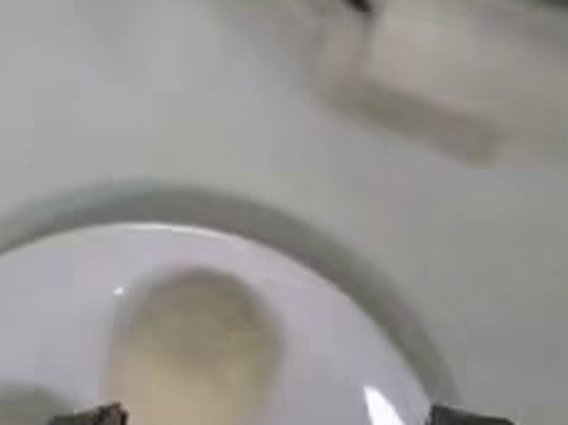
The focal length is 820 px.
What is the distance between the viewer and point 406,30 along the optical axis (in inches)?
10.17

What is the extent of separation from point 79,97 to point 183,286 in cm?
11.5

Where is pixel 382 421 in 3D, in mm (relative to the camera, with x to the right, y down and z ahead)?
(50, 108, 423)

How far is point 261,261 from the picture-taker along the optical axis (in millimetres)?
409

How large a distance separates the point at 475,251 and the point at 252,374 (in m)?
0.144

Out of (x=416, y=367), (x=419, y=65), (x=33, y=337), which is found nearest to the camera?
(x=419, y=65)

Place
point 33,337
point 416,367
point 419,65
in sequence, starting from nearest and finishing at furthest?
point 419,65
point 33,337
point 416,367

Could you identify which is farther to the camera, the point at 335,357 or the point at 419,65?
the point at 335,357

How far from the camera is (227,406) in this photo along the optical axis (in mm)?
413

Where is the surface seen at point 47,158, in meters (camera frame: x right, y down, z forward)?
(-0.123, -0.028, 0.420)

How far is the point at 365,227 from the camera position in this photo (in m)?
0.448

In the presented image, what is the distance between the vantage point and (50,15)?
432mm

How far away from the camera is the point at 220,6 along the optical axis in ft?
1.477

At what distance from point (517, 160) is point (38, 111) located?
26.8 cm

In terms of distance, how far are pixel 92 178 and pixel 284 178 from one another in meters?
0.102

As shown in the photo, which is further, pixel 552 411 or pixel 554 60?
pixel 552 411

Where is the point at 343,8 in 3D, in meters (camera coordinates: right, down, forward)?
(0.021, -0.075, 0.307)

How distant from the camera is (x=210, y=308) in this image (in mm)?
412

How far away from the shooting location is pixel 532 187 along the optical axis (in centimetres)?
47.3

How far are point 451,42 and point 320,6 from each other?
0.072m

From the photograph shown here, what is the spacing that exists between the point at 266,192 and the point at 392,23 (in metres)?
0.193

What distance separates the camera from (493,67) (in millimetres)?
263
